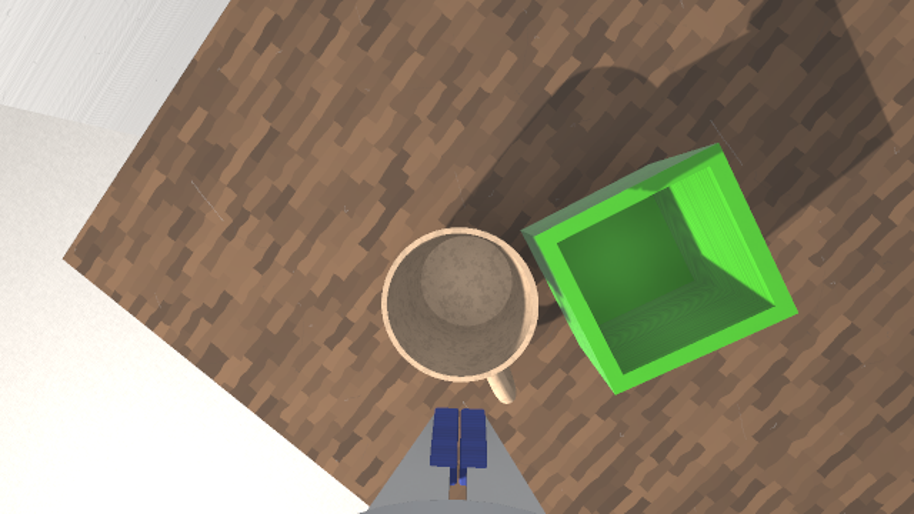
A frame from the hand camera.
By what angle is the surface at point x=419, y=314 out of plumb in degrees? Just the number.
6
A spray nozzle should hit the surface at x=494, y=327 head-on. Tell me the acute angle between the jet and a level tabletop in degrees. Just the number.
7
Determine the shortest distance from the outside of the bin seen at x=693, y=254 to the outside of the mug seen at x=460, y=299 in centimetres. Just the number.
1.0
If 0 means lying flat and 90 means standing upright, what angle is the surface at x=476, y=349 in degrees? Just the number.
86
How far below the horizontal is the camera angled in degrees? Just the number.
83
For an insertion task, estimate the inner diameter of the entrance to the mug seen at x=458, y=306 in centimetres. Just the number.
7.3
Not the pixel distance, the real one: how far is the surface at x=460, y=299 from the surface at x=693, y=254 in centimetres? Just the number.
15.0
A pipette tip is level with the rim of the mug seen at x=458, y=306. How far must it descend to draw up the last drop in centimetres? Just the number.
7.4
